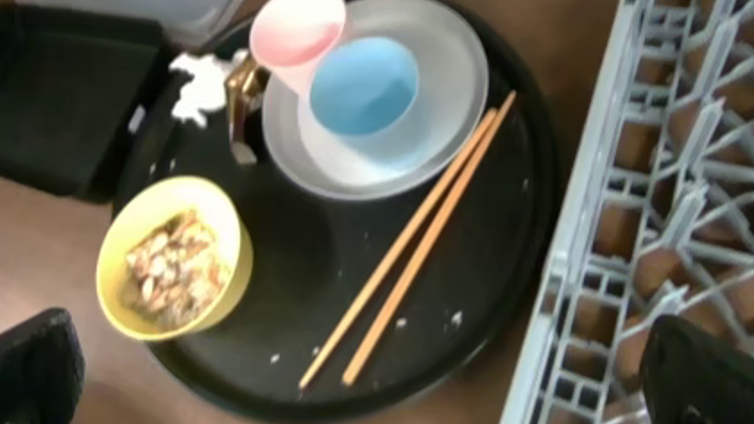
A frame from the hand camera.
If this photo were mirrored left to right, would the part of the yellow bowl @ (181, 194) end up on the left half?
Answer: no
Which half of the photo should I crop off to keep the part of the yellow bowl @ (181, 194), left or right?
Answer: right
